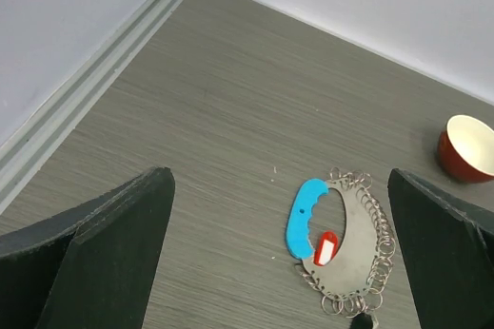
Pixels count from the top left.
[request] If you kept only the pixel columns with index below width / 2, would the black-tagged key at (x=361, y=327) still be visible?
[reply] No
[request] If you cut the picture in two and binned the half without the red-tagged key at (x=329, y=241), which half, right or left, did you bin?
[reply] Left
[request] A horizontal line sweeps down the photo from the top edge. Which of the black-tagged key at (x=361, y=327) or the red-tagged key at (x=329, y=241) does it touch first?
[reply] The red-tagged key
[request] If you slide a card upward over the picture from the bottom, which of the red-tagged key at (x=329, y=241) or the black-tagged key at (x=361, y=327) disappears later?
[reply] The red-tagged key
